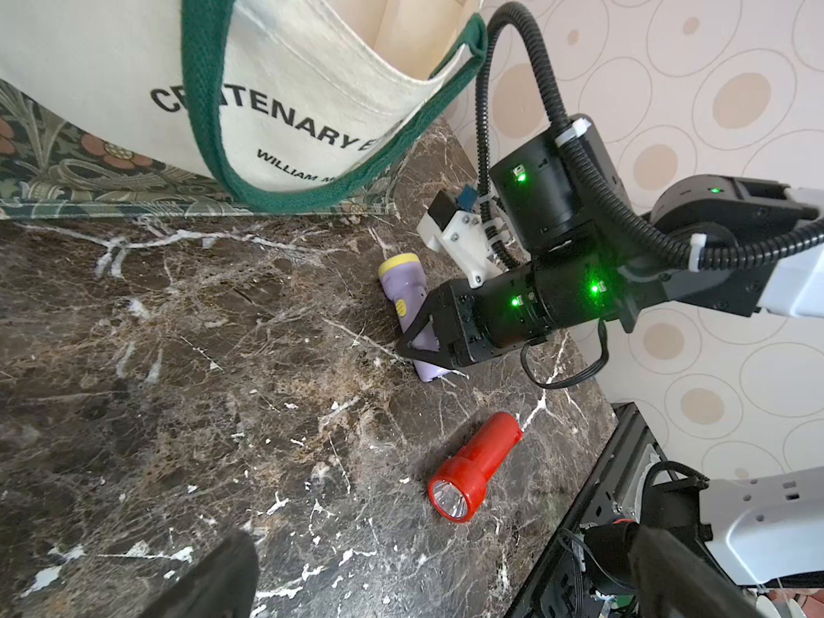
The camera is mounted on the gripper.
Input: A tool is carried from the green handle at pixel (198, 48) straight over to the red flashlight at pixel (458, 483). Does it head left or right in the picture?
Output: right
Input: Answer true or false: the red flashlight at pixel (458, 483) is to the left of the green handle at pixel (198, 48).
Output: false
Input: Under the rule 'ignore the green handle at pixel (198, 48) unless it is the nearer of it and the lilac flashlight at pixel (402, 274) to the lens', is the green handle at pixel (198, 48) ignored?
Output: no
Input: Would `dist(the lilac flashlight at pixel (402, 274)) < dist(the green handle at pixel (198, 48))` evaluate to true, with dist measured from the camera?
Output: no
